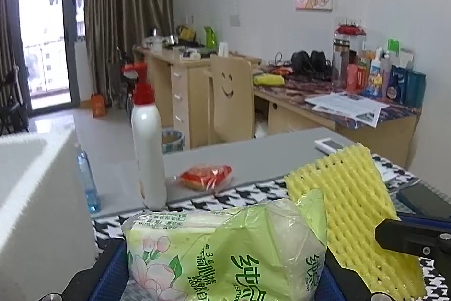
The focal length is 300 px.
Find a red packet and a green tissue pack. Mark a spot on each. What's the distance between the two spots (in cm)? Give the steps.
Red packet: at (206, 174), depth ≈ 45.4 cm
Green tissue pack: at (228, 261), depth ≈ 9.5 cm
Offset across the image ≈ 2.4 cm
Depth offset = 45.4 - 9.5 = 35.9 cm
Total distance = sqrt(offset across the image^2 + depth offset^2) = sqrt(2.4^2 + 35.9^2) = 36.0 cm
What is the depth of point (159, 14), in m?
3.38
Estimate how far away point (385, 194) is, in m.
0.17
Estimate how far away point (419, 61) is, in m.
0.96
